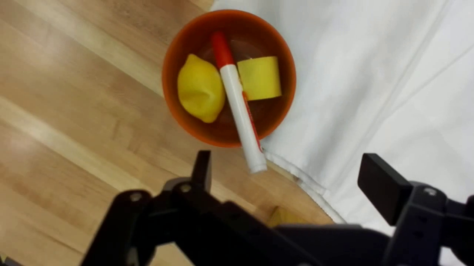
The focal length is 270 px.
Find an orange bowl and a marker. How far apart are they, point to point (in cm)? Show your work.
Orange bowl: at (288, 74), depth: about 24.5 cm
Marker: at (237, 102), depth: about 24.4 cm
Gap in the image plane: about 5.2 cm
Depth gap = 24.5 - 24.4 = 0.1 cm
Total distance = sqrt(gap in the image plane^2 + depth gap^2) = sqrt(5.2^2 + 0.1^2) = 5.2 cm
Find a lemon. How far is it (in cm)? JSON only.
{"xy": [202, 89], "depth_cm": 24.5}
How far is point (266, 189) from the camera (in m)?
0.328
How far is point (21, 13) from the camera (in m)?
0.299
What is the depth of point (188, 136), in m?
0.319
